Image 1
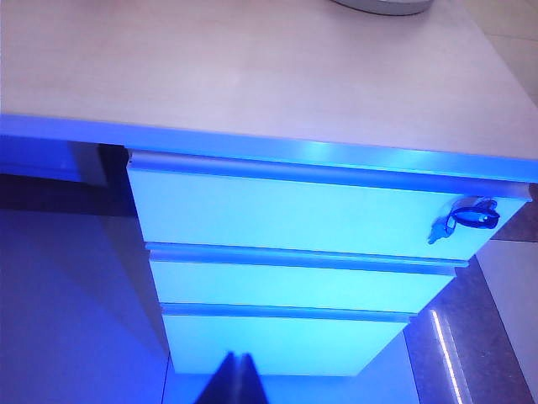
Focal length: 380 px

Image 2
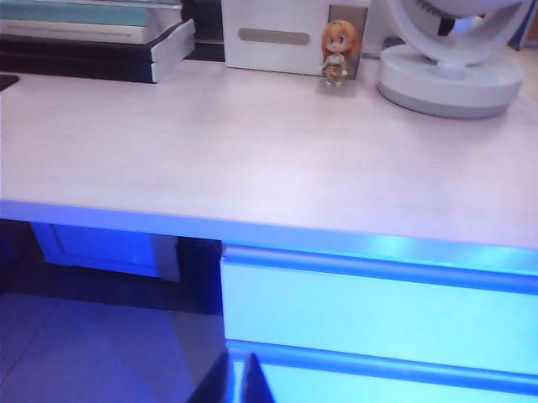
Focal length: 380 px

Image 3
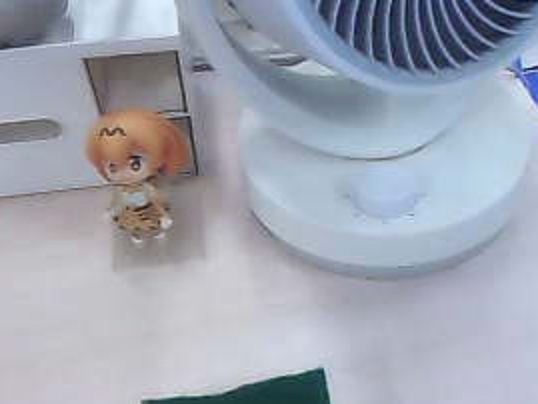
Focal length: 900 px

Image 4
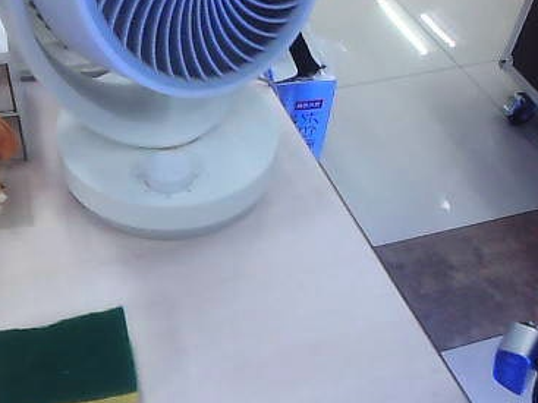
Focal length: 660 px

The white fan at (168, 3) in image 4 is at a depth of 44 centimeters.
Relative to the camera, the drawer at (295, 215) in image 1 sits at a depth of 42 centimeters.
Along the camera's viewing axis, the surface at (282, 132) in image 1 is 34 centimeters out.
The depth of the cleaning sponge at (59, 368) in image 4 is 45 centimeters.
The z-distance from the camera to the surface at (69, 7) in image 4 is 42 centimeters.
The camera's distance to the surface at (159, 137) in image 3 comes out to 59 centimeters.
